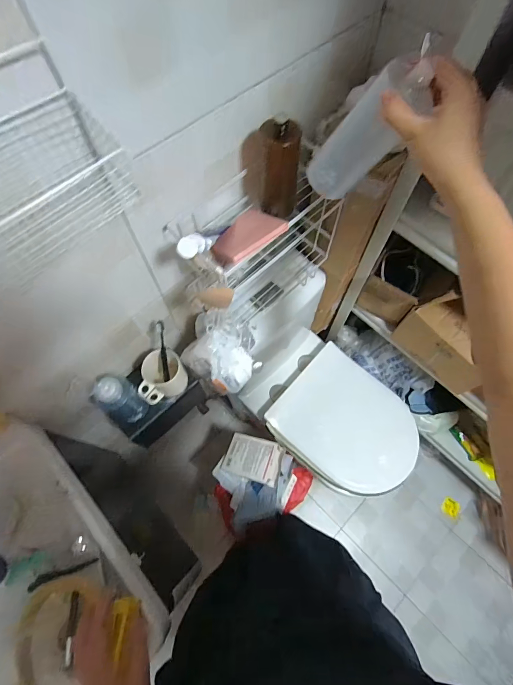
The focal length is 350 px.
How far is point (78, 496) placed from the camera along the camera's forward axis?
63.8cm

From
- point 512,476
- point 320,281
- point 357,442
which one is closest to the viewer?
point 512,476

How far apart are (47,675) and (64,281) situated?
0.605 meters

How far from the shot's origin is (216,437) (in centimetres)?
164.6

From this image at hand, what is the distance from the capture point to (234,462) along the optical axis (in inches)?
43.63

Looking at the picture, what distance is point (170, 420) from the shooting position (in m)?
0.863

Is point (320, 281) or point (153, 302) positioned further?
point (320, 281)

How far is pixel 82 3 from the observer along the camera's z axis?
1.096 ft

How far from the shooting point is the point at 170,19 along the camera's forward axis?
398 millimetres

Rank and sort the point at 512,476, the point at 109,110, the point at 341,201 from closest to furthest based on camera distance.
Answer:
the point at 512,476 < the point at 109,110 < the point at 341,201

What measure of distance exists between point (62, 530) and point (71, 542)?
0.027 meters

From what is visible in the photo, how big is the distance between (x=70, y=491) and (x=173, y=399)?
0.271 metres

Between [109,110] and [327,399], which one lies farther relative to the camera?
[327,399]

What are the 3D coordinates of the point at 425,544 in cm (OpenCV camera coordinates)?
(63.0, 75.5, 129.9)

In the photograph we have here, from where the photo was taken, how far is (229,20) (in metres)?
0.437

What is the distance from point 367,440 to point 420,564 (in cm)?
62.0

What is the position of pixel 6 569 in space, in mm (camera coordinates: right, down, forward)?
(-428, 389, 597)

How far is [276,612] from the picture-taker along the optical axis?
1.742ft

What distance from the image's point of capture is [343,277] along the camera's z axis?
0.935 meters

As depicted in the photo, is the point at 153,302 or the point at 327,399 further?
the point at 327,399

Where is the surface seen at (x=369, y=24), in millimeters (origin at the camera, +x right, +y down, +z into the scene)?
(199, -559, 613)

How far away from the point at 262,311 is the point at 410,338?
0.428 metres

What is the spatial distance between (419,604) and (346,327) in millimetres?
1013
